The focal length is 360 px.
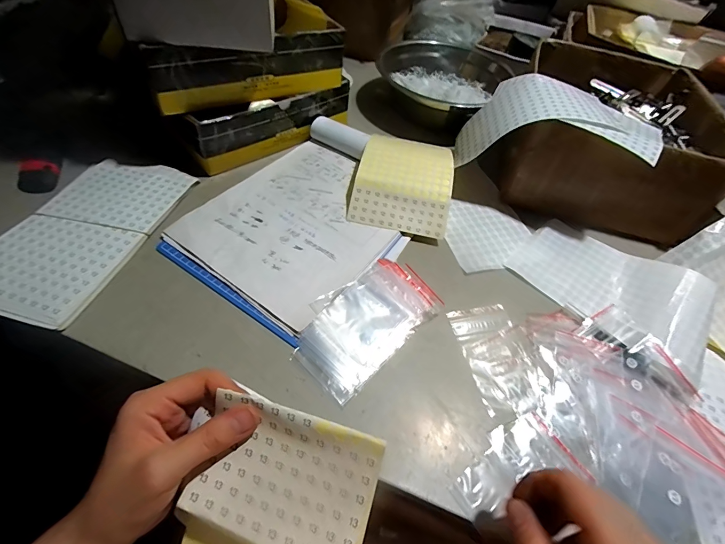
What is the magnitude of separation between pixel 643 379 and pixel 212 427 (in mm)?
394

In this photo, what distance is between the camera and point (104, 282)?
13.99 inches

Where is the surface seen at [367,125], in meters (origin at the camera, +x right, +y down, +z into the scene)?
(0.009, -0.278, 0.677)

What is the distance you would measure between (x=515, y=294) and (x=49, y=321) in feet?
1.529

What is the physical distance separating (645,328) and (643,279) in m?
0.072

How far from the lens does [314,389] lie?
0.318m

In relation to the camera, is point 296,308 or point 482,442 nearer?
point 482,442

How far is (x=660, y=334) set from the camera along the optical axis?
374 mm

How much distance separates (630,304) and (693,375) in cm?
8.6

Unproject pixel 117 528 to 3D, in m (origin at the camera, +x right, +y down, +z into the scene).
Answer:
(-0.147, 0.154, 0.214)

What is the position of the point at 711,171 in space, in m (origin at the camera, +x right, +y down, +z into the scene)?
(0.408, -0.118, 0.416)

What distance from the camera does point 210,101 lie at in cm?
43.4

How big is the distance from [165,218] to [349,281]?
227 millimetres

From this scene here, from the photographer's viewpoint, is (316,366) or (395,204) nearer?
(316,366)

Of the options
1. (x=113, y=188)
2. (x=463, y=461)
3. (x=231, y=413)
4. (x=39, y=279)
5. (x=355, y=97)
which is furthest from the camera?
(x=355, y=97)

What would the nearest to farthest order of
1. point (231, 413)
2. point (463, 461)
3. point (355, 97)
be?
point (231, 413)
point (463, 461)
point (355, 97)

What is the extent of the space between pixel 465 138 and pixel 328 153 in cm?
20.6

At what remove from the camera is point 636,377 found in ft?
1.156

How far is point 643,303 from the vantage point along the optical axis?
40.1cm

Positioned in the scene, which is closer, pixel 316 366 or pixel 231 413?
pixel 231 413

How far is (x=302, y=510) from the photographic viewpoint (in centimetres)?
23.5

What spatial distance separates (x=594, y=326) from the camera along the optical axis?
0.385 m

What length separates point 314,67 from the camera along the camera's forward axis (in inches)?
18.67
